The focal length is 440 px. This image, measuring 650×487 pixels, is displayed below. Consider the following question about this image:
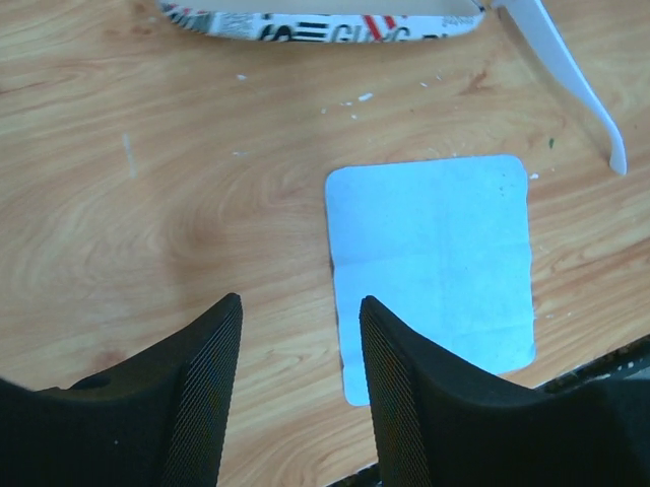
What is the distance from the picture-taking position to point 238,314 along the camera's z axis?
136 mm

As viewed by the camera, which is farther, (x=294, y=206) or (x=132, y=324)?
(x=294, y=206)

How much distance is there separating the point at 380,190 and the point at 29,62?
18.8 cm

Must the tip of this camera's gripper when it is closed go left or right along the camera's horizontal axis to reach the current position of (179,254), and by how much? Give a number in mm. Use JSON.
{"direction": "left", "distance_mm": 66}

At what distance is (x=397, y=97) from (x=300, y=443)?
0.207 meters

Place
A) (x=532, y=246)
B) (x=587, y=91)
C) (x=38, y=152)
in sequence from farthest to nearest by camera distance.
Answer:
(x=532, y=246) > (x=587, y=91) > (x=38, y=152)

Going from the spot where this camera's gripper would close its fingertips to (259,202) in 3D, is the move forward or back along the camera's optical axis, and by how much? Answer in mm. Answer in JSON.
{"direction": "forward", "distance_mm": 86}

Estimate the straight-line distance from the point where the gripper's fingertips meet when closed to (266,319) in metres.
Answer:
0.096

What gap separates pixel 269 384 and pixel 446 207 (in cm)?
14.7

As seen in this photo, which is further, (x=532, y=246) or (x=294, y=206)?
(x=532, y=246)

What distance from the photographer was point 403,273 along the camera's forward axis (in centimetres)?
26.4

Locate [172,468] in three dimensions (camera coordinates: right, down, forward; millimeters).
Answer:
(-26, 38, 71)

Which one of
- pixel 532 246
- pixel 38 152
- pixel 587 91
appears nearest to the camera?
pixel 38 152

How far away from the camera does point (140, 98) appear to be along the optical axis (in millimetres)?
213

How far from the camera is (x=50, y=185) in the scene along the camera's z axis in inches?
7.97

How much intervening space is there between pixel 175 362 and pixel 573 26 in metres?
0.327

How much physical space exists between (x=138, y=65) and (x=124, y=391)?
194 millimetres

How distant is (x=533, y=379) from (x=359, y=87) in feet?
0.728

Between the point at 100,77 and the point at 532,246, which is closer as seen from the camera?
the point at 100,77

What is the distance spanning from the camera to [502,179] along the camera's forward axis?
282mm

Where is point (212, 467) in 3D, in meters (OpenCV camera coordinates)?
(-0.027, 0.054, 0.103)

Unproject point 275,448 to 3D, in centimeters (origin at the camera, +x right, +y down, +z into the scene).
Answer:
(-2.8, 11.7, 24.5)

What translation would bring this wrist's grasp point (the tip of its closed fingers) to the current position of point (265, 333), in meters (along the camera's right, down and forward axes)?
(-0.024, 0.030, 0.091)

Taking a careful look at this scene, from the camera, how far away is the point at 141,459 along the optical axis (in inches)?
2.27

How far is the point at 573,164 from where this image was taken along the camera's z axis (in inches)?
11.80

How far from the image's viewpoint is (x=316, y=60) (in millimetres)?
241

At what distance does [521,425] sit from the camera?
1.79 inches
